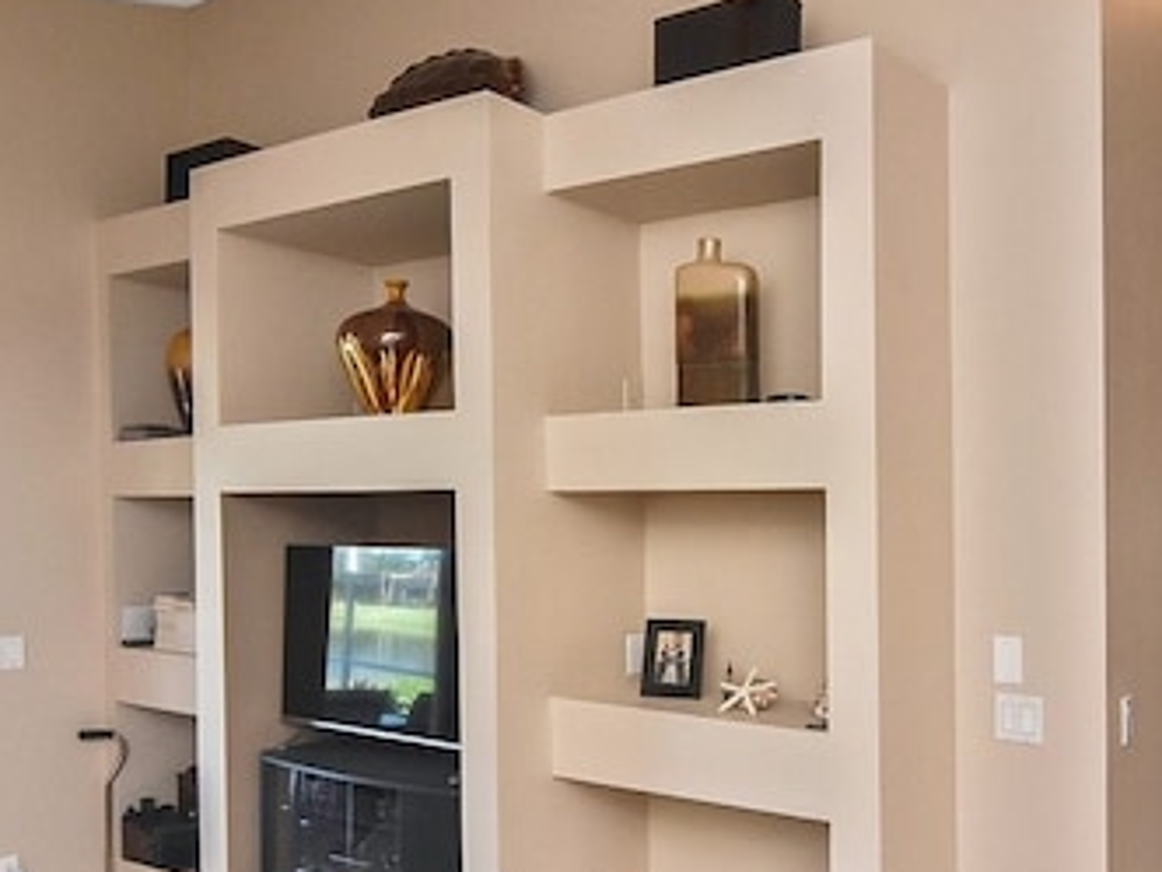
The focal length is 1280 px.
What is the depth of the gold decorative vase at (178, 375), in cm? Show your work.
Edges: (181, 329), (183, 430)
Physical span ~ 35.2 cm
Span in pixels = sqrt((183 - 181)**2 + (430 - 329)**2) = 101 px
Distance from the camera = focal length * physical span / span in pixels = 1280 * 35.2 / 101 = 446.1 cm
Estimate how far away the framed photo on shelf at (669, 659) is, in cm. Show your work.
Edges: (672, 618), (672, 698)
Physical span ~ 21.3 cm
Span in pixels = 698 - 618 = 80 px
Distance from the camera = focal length * physical span / span in pixels = 1280 * 21.3 / 80 = 340.8 cm
